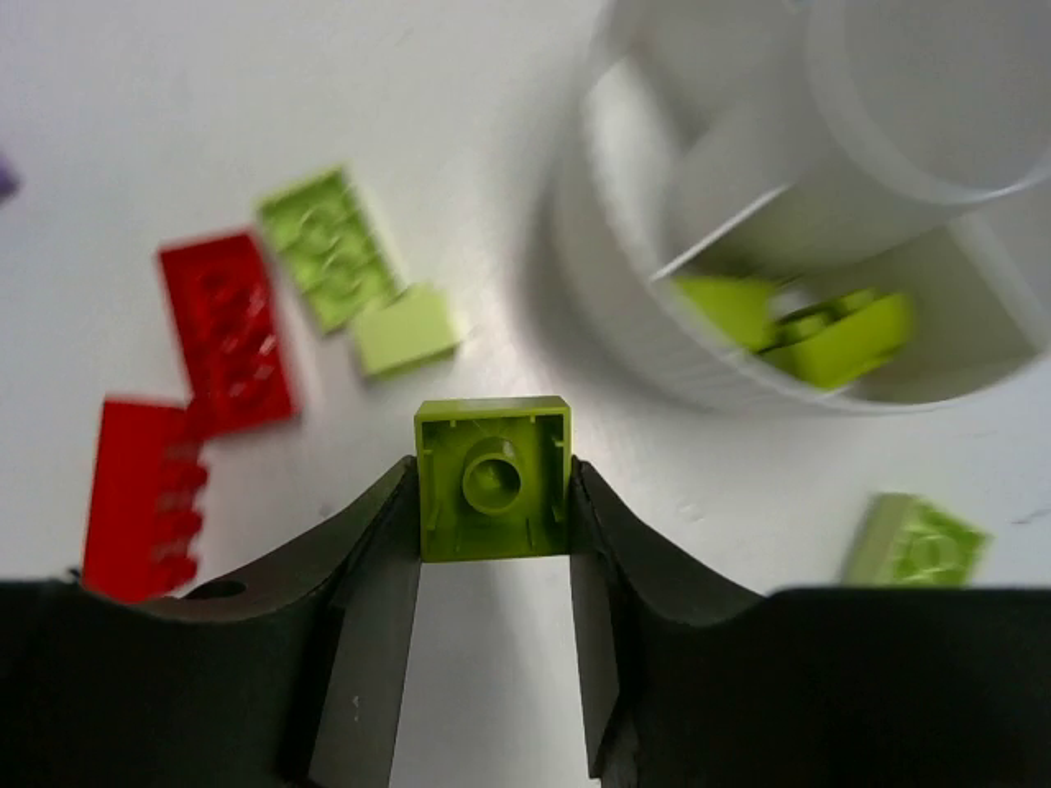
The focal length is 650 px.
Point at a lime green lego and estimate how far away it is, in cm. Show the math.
Location: (495, 455)
Endpoints: (420, 482), (568, 477)
Size in pixels = √((568 − 420)² + (482 − 477)²) = 148 px
Physical size ≈ 3.1 cm
Distance from the camera = focal length × physical size / size in pixels = 650 × 3.1 / 148 = 13.6 cm
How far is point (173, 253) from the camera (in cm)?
20.5
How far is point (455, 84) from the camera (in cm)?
23.9
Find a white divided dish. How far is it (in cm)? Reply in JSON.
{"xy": [669, 58], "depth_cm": 21.3}
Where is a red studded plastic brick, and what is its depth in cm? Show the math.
Location: (217, 279)
Endpoints: (208, 239), (246, 428)
Size in pixels = √((246 − 208)² + (428 − 239)²) = 193 px
Physical size ≈ 6.3 cm
Distance from the camera = focal length × physical size / size in pixels = 650 × 6.3 / 193 = 21.2 cm
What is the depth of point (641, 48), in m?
0.221
